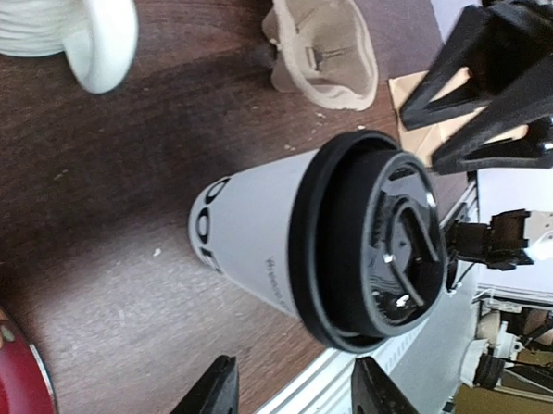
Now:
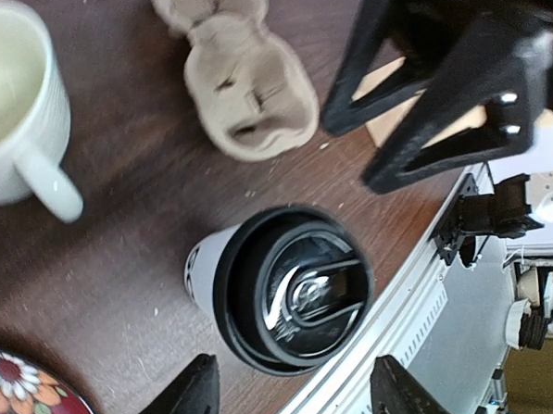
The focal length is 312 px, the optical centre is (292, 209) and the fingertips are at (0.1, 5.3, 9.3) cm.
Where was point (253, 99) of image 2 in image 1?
[313, 54]
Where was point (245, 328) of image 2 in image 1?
[331, 269]
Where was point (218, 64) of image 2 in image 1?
[297, 3]
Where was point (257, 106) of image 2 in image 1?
[314, 62]
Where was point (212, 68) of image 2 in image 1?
[291, 4]
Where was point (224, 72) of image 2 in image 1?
[298, 15]
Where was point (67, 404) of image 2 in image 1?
[11, 352]
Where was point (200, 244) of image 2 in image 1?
[229, 177]
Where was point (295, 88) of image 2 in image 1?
[362, 55]
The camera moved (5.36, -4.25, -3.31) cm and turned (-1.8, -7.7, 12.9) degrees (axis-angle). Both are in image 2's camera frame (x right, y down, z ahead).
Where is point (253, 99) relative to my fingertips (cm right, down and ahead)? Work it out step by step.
Match in image 1: (313, 54)
Lens distortion: large, but it mostly cancels out here
Without the rotation = (313, 54) rotated by (1.8, 7.7, -12.9) degrees = (319, 34)
Shift in x = 319 - 253 = 66 px
Pixels from centre = 319 - 292 = 27 px
Depth = (focal length · move right - pixels from centre · move ahead) / shift = (312 · 5.36 - 27 · (-3.31)) / 66 = (1672.32 - (-89.37)) / 66 = 1761.69 / 66 = 26.7 cm
Right of the camera ≈ -3.6 cm
Down from the camera ≈ -9.9 cm
Offset = (right, down, depth) - fingertips = (-3.6, -9.9, 26.7) - (0.1, 5.3, 9.3) = (-3.7, -15.2, 17.4) cm
Is that point where the fingertips would close? no
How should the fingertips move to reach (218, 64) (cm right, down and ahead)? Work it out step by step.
Match in image 1: (297, 3)
Lens distortion: too large to triangulate
Depth by eye ≈ 22.3 cm
Right of the camera ≈ -5.9 cm
Down from the camera ≈ -11.5 cm
Offset = (right, down, depth) - fingertips = (-5.9, -11.5, 22.3) - (0.1, 5.3, 9.3) = (-6.0, -16.8, 13.0) cm
Is that point where the fingertips would close? no
